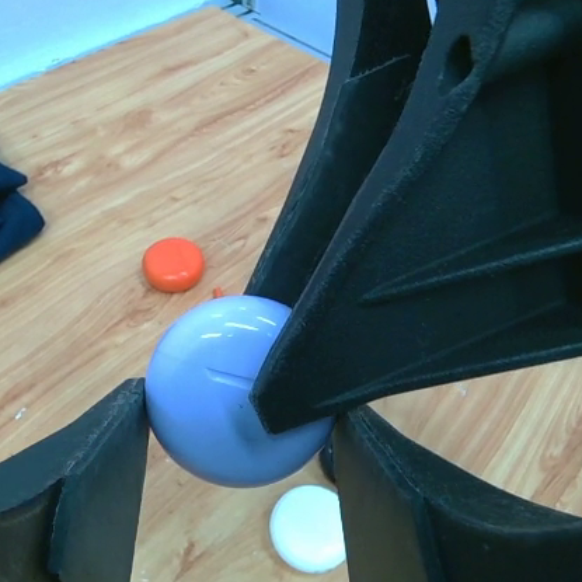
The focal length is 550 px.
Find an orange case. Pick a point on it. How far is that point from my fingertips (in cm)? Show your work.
Where the fingertips would meet: at (241, 400), depth ~ 14.9 cm
Orange case: at (173, 264), depth ~ 42.8 cm
Forward = object depth - fingertip depth = 42.8 - 14.9 = 27.9 cm
Right of the fingertips ~ -5.5 cm
Down from the fingertips ~ -7.1 cm
Total distance = sqrt(forward**2 + right**2 + down**2) = sqrt(27.9**2 + (-5.5)**2 + (-7.1)**2) = 29.3 cm
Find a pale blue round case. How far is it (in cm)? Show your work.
Location: (215, 370)
Edge pixels: (197, 306), (264, 484)
Size in the image = sqrt((264 - 197)**2 + (484 - 306)**2) = 190 px
Actual size ~ 4.7 cm
Distance from the camera = focal length * actual size / size in the image = 550 * 4.7 / 190 = 13.6 cm
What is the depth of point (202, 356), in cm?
12.8
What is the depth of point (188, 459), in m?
0.14
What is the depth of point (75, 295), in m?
0.43
